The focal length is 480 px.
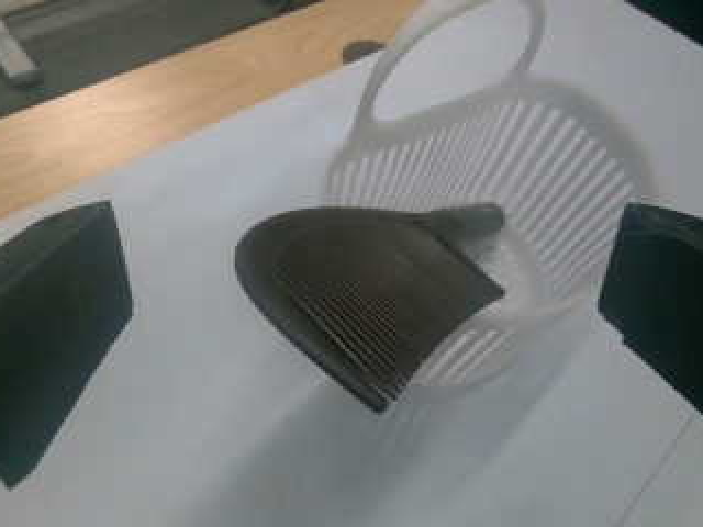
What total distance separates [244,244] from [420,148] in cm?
12.5

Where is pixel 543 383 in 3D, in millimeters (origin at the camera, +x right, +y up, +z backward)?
(95, -59, -238)

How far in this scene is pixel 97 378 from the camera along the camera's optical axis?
0.207 metres

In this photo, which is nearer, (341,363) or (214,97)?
(341,363)

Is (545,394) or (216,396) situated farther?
(545,394)

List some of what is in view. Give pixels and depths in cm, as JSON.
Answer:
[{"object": "scoop", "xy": [374, 297], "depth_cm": 11.0}, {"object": "basket", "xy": [550, 141], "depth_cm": 23.1}]

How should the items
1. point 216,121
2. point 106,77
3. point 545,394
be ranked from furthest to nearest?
point 106,77, point 216,121, point 545,394

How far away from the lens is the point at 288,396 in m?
0.216

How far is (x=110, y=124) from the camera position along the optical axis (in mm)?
310

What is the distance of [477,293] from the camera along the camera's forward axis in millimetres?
151

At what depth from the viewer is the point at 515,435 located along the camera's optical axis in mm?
222

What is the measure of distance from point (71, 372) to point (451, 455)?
18.1cm

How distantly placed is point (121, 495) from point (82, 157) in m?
0.207

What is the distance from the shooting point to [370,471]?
0.204 m

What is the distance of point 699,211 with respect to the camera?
318 millimetres

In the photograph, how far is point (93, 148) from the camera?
0.297 meters

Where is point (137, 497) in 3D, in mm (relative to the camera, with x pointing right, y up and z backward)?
(-85, -93, -186)

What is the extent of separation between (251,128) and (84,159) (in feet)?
0.349
